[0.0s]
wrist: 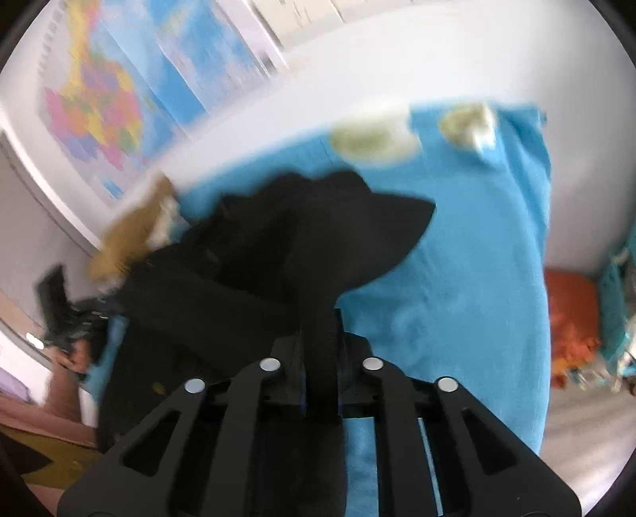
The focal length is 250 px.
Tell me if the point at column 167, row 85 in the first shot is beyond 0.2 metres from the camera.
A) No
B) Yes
B
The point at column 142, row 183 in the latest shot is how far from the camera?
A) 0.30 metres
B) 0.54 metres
B
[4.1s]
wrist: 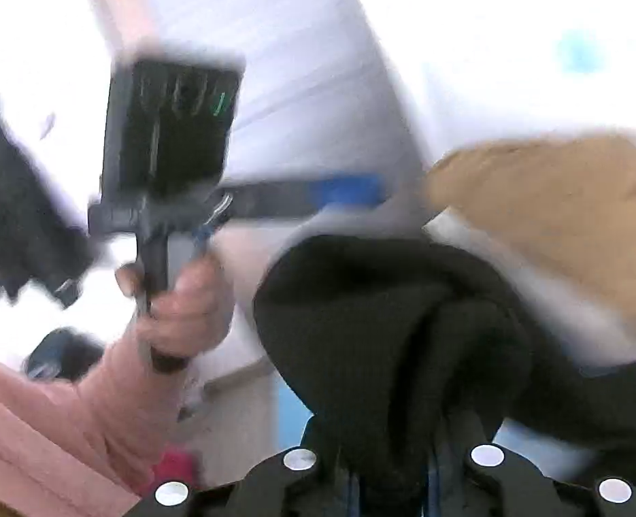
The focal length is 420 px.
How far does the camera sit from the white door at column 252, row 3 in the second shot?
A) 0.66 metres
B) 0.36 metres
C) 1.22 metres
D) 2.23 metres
C
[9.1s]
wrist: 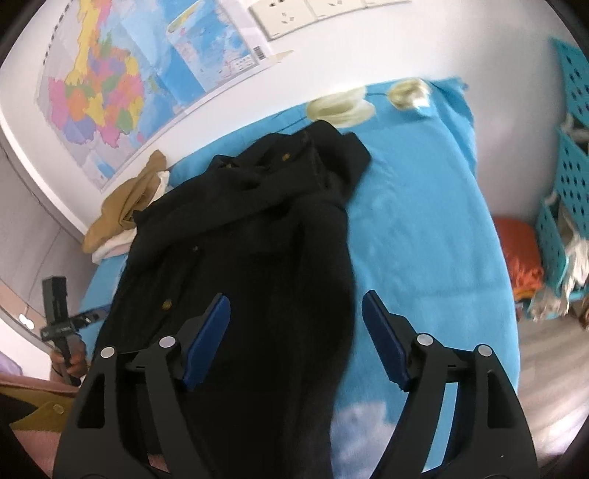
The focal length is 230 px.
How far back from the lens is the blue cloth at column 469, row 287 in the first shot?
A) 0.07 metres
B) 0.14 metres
B
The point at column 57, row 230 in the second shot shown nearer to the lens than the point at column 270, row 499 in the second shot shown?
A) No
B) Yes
A
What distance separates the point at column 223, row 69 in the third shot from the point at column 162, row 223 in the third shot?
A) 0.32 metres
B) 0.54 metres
A
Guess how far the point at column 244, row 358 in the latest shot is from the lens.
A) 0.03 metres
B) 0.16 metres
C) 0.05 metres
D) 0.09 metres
B
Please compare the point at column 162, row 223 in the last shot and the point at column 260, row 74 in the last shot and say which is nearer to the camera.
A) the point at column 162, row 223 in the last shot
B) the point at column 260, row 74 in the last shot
A
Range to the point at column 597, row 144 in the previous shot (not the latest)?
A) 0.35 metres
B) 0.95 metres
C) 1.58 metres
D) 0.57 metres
A
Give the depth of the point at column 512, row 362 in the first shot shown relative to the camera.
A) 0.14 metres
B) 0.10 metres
B
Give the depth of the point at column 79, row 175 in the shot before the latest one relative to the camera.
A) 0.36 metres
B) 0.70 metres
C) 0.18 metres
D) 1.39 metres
D
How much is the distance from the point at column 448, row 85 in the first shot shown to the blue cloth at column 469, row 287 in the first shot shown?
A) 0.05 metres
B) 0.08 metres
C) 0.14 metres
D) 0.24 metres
D
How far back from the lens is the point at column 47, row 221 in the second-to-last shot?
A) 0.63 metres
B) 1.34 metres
B
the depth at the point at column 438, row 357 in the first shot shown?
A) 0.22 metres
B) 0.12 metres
B
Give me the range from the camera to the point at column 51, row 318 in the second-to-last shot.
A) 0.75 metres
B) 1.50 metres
B
